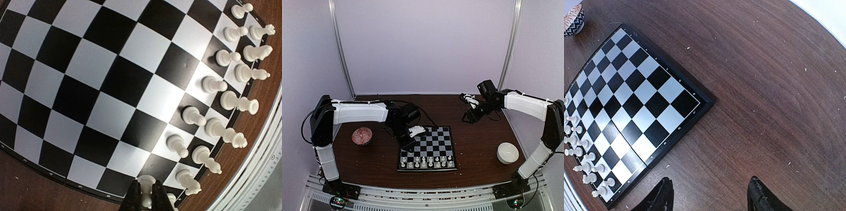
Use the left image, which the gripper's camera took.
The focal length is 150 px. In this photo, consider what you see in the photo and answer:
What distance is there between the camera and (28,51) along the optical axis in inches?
3.63

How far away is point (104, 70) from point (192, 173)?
0.137m

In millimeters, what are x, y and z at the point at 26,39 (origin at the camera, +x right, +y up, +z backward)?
(-101, 60, -89)

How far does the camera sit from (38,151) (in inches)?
4.46

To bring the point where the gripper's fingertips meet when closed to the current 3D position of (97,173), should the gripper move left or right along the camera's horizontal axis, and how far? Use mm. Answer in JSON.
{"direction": "left", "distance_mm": 46}

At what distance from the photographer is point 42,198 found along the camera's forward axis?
0.143m

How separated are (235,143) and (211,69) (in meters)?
0.069

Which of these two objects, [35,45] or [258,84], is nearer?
[35,45]

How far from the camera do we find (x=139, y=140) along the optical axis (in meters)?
0.128

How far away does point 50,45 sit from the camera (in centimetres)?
9.6

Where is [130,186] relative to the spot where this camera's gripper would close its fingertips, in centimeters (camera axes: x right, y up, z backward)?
(-1.0, 0.7, 1.2)

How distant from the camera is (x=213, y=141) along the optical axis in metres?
0.144

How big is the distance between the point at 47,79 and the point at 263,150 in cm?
31.3

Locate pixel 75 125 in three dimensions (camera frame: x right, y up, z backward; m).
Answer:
(-0.058, -0.013, -0.115)

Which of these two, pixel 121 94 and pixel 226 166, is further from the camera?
pixel 226 166

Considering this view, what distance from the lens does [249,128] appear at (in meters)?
0.174

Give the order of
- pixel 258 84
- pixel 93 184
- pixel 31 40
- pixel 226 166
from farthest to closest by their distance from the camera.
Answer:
pixel 226 166 → pixel 258 84 → pixel 93 184 → pixel 31 40

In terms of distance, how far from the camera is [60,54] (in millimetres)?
99

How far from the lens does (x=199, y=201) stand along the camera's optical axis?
190mm

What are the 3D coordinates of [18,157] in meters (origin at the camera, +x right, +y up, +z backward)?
(-0.131, -0.050, -0.110)

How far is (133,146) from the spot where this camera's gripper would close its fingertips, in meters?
0.042

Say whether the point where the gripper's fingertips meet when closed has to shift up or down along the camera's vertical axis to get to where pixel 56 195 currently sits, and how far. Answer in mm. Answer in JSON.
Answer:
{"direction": "down", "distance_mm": 57}

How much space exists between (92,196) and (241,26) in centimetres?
24.6

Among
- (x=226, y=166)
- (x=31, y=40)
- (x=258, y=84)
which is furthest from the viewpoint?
(x=226, y=166)

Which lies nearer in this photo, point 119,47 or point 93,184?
point 119,47

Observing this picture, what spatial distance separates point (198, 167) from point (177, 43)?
0.128m

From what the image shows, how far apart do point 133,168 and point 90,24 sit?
0.132 metres
